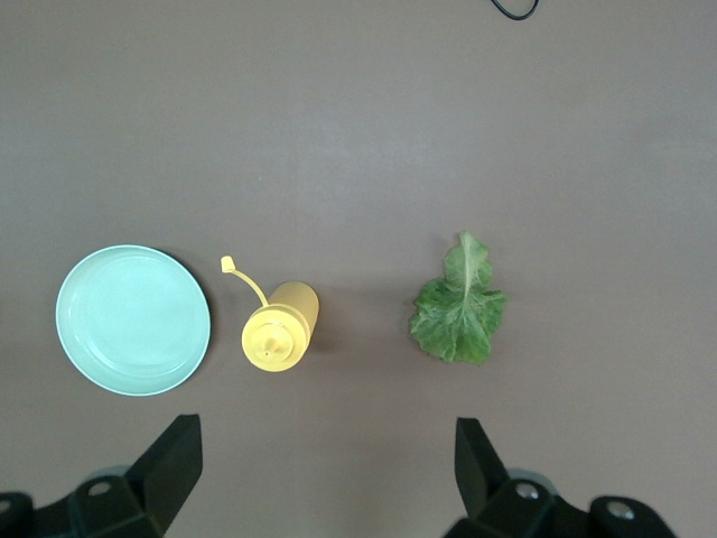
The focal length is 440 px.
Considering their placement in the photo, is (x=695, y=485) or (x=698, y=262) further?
(x=695, y=485)

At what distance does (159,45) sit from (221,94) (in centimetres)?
9.5

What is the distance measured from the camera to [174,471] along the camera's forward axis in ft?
0.42

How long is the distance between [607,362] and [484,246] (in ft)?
0.76

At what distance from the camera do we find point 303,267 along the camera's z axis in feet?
1.85

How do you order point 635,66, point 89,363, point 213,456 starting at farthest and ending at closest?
point 213,456
point 89,363
point 635,66

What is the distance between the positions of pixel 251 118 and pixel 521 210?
1.179 feet

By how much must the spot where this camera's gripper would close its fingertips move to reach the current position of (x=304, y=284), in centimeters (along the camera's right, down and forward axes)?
(-6.3, -4.3, 39.7)

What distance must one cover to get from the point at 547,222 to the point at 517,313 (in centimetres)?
12.3

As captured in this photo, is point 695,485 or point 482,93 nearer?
point 482,93

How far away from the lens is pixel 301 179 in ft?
1.80

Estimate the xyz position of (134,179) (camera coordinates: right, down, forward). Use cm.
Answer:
(-28.9, -11.6, 55.0)

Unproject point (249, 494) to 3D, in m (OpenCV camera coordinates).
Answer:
(-0.158, 0.316, 0.607)

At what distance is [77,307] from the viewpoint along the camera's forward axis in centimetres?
55.7

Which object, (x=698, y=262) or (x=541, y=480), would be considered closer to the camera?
(x=698, y=262)

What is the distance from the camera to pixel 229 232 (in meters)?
0.56

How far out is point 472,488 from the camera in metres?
0.12

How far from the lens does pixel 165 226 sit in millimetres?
558

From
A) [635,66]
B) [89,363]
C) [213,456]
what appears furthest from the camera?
[213,456]

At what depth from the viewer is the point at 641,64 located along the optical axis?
526mm

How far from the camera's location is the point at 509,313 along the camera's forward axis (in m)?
0.57

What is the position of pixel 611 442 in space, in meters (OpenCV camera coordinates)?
(0.344, 0.236, 0.591)

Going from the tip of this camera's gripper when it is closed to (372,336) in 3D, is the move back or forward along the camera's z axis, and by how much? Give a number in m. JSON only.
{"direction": "forward", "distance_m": 0.411}

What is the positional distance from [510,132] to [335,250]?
26.4cm

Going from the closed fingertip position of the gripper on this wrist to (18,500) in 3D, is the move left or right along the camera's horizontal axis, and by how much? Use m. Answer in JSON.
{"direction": "left", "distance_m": 0.081}

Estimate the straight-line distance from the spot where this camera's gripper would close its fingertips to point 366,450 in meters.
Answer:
0.47

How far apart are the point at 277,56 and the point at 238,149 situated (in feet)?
0.40
